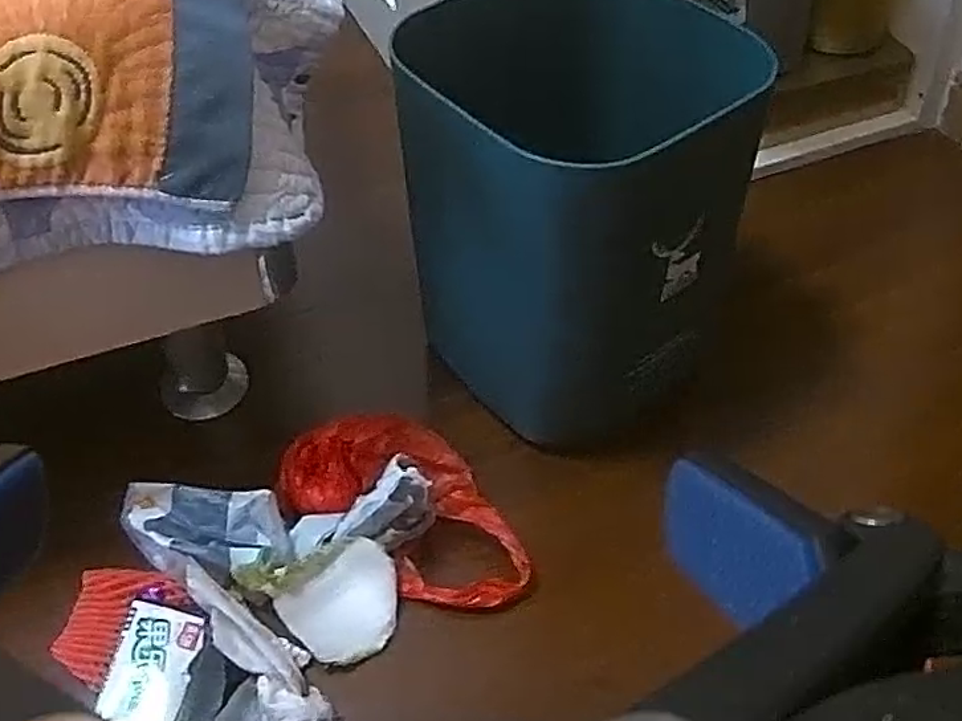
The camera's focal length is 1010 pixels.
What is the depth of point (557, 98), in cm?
76.2
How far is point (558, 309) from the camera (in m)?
0.615
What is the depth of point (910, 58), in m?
0.928
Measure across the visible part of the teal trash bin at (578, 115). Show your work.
Actual size ≈ 23.1 cm
Edge pixels: (411, 222), (748, 180)
Size in pixels = sqrt((748 - 411)^2 + (222 - 180)^2) = 340 px
